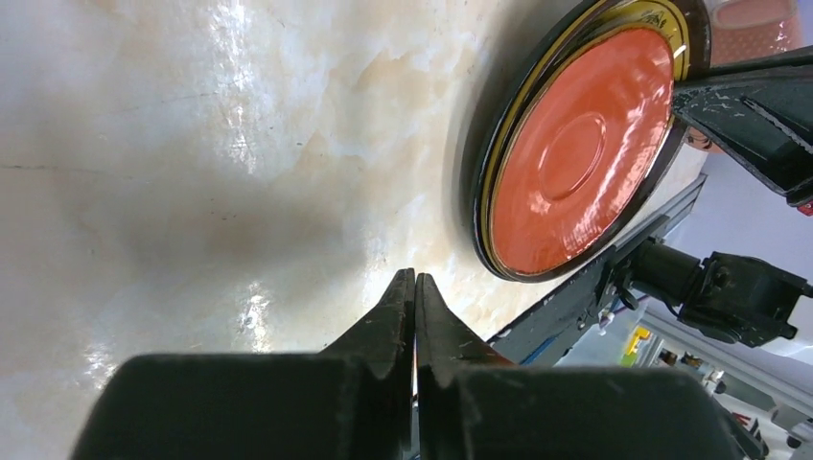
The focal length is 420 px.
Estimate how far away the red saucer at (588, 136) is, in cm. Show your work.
True size: about 12.8 cm
Edge pixels: (504, 266), (659, 34)
Apparent size = sqrt((659 - 504)^2 + (266 - 34)^2) = 279 px
Distance from the camera = focal length * true size / apparent size = 420 * 12.8 / 279 = 19.3 cm
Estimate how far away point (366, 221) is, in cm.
14.8
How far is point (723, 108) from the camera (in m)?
0.212
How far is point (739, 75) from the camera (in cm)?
20.2
